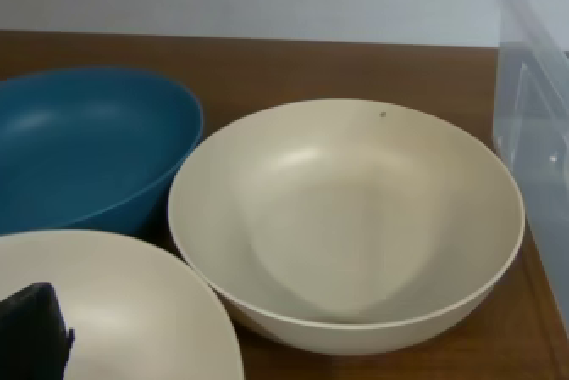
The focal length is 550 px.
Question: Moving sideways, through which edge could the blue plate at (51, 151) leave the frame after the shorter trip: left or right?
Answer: Left

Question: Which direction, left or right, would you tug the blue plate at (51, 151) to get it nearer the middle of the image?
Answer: Right

